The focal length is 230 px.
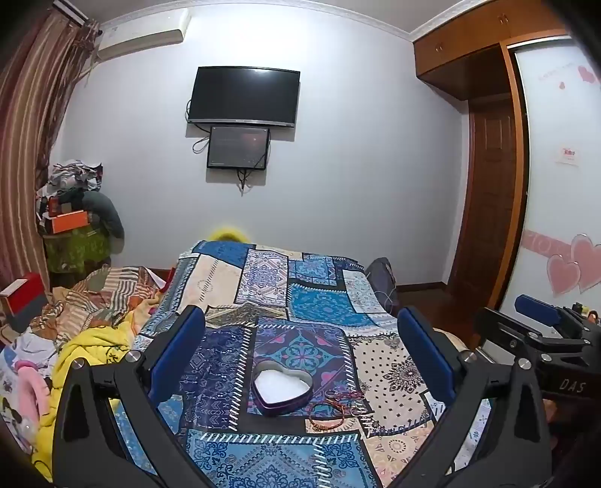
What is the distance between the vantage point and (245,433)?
230mm

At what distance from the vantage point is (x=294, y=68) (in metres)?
1.347

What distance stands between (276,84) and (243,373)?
5.317ft

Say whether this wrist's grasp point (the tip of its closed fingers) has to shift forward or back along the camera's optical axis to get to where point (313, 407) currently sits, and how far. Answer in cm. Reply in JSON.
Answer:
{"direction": "forward", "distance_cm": 16.9}

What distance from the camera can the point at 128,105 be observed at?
3.774ft

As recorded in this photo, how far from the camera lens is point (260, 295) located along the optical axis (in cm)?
73.1

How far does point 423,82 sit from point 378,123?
2.530 ft

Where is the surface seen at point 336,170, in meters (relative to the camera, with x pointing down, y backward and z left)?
(-0.523, -1.620, -0.254)

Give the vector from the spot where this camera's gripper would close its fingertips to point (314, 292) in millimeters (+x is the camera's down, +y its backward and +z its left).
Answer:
(148, -696, -49)

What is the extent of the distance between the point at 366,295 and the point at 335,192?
3.258ft

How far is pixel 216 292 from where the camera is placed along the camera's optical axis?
2.292 ft

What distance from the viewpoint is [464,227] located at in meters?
1.857

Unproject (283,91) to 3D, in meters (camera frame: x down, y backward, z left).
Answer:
(-1.027, -1.330, 0.121)

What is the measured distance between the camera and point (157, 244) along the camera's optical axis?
58.69 inches

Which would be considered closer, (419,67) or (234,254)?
(234,254)

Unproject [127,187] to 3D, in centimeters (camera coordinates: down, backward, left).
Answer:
(-40.7, -132.3, 129.8)

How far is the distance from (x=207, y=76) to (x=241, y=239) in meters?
1.217

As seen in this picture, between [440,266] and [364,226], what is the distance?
1.066 metres

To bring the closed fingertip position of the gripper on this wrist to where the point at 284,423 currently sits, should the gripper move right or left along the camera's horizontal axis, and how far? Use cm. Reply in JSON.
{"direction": "left", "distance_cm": 2.4}

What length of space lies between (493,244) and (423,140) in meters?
1.109

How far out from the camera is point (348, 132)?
1559 mm

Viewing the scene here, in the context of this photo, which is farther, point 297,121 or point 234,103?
point 297,121

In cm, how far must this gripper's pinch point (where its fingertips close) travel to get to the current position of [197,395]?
30.9

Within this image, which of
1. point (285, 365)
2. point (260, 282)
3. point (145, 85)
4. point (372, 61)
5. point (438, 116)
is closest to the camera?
point (285, 365)

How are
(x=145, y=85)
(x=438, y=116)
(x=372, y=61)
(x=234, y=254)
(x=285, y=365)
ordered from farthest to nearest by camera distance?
1. (x=438, y=116)
2. (x=372, y=61)
3. (x=145, y=85)
4. (x=234, y=254)
5. (x=285, y=365)

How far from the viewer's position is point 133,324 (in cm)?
47.4

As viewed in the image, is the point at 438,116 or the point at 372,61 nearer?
the point at 372,61
